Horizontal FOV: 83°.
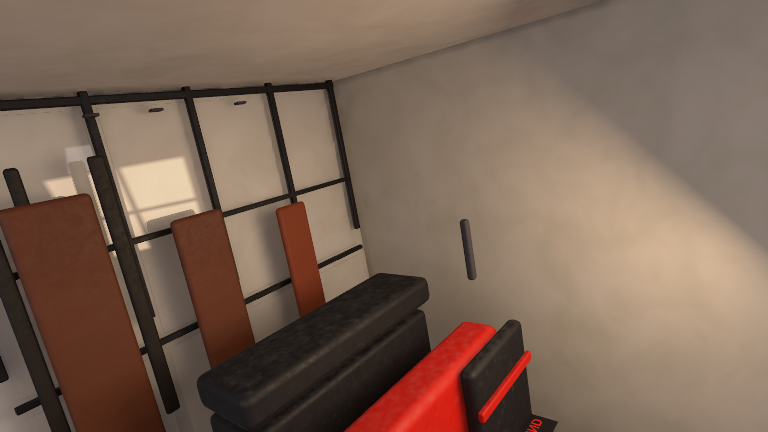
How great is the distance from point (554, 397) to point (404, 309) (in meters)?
1.354

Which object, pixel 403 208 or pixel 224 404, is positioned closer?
pixel 224 404

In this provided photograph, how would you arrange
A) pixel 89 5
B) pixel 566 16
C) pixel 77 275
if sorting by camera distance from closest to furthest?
pixel 89 5
pixel 77 275
pixel 566 16

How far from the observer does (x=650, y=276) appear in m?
2.269

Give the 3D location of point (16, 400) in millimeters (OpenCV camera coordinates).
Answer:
(-1595, 801, 1873)

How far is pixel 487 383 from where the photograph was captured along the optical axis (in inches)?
76.53

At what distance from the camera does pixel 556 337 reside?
2.699 meters

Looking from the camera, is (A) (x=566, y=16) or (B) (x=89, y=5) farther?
(A) (x=566, y=16)

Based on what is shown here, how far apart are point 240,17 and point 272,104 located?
1.485m

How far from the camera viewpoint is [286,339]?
1951mm

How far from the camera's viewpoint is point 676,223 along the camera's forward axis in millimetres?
2131

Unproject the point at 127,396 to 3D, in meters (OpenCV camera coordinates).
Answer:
(-1.169, 0.822, 1.967)

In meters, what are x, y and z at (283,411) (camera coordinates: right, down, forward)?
(-0.411, 0.799, 1.764)

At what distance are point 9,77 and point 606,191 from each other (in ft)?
8.679

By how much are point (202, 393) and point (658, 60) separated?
247.8cm

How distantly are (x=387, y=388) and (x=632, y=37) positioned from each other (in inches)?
82.10

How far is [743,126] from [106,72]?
267.6 centimetres

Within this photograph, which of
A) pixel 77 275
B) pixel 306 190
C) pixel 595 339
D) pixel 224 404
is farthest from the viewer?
pixel 306 190

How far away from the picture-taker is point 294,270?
8.928 ft

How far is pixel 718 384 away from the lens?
2.205 m

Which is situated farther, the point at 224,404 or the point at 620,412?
the point at 620,412

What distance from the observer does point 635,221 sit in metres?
2.243

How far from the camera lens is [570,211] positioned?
243.7cm
